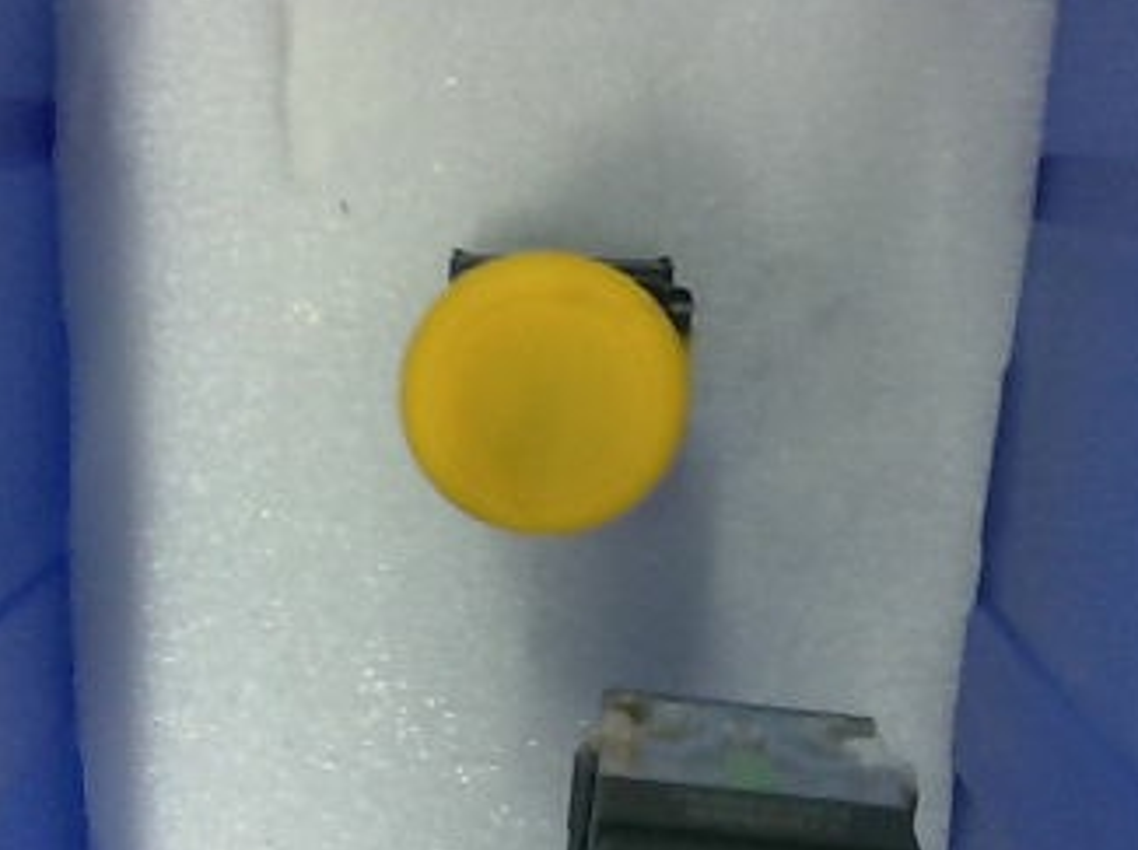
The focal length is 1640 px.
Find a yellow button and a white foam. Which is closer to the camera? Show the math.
Yellow button: pixel (544, 379), depth: about 21.3 cm
White foam: pixel (372, 36), depth: about 29.0 cm
Compare the depths: 21.3 < 29.0
Closer: yellow button
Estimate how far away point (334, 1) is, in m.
0.288
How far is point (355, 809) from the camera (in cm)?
32.4
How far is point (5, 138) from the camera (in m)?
0.275
